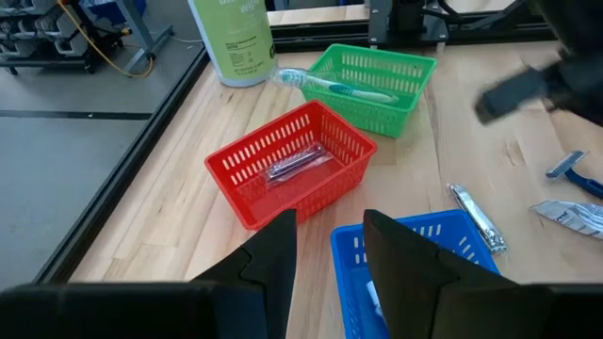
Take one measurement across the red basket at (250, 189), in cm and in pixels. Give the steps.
Real span ≈ 11.5 cm
Edge pixels: (271, 122), (322, 208)
Apparent span = √((322 − 271)² + (208 − 122)²) = 100 px
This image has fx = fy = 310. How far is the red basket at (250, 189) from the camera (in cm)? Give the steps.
Distance = focal length × real span ÷ apparent span = 310 × 11.5 ÷ 100 = 35.6 cm
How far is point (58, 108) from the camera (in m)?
2.215
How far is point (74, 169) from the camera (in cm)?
175.3
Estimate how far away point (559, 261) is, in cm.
26.4
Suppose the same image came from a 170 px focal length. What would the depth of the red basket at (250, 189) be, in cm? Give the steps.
Distance = focal length × real span ÷ apparent span = 170 × 11.5 ÷ 100 = 19.6 cm
